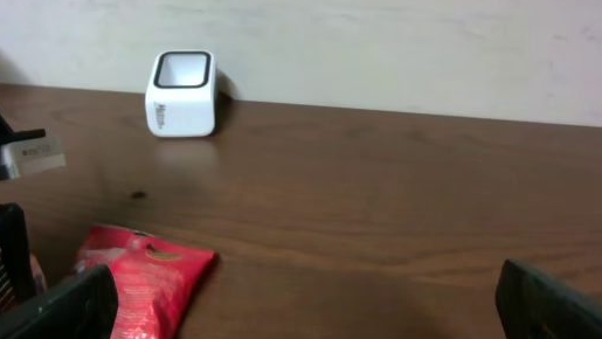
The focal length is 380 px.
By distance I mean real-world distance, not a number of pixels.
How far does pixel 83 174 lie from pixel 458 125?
501 mm

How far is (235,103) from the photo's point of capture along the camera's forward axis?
1.987 ft

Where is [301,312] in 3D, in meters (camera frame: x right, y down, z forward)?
(0.000, 0.105, 0.282)

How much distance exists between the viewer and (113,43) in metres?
0.60

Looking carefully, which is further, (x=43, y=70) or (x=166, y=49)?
(x=43, y=70)

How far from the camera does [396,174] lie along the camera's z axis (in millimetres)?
442

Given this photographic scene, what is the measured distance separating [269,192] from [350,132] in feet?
0.58

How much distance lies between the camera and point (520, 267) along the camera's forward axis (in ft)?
0.29

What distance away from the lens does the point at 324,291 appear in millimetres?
298

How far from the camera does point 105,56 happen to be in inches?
24.05

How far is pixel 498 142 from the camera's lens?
20.31 inches

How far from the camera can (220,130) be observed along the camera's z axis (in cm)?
52.5

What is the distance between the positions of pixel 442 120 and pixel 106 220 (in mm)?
464

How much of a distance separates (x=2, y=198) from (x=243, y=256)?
0.27 meters

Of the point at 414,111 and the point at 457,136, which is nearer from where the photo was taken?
the point at 457,136

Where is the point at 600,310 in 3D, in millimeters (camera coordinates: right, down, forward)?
(54, 26, 69)

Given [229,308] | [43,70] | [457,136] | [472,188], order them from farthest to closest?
[43,70], [457,136], [472,188], [229,308]

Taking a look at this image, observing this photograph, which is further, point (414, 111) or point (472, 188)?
point (414, 111)

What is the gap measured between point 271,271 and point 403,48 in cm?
38.9

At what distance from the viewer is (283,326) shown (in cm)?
27.1

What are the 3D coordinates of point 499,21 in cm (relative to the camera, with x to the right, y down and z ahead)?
(27.3, -20.3, 51.2)

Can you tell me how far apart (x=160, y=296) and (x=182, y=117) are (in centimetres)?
28.2

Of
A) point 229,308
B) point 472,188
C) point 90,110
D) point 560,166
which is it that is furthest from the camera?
point 90,110
